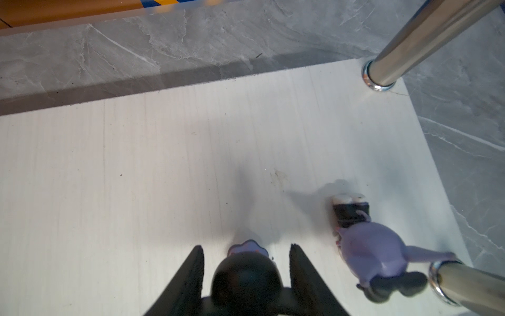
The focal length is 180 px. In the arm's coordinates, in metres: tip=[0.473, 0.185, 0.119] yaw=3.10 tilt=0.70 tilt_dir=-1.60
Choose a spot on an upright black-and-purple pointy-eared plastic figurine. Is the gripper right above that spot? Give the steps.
Upright black-and-purple pointy-eared plastic figurine: at (246, 279)
Spot straight below the gripper: (248, 255)
Offset right in the image: about -0.001 m
Offset up in the image: about -0.005 m
Image right, in the arm's axes = (cos(yaw), sin(yaw)) = (cos(3.10), sin(3.10)) = (-0.999, 0.042)
Image up, in the arm's axes = (-sin(yaw), cos(yaw)) = (-0.042, -0.999)
Move = offset right * image right + offset up * image up = -0.001 * (-0.999, 0.042) + (-0.005) * (-0.042, -0.999) = (0.001, 0.005) m
Goal = tip + move = (0.473, 0.185) + (0.001, 0.005) = (0.474, 0.190) m
Length of the move = sqrt(0.001^2 + 0.005^2) = 0.005 m
Lined up (within 0.02 m)? 0.005 < 0.02, so yes
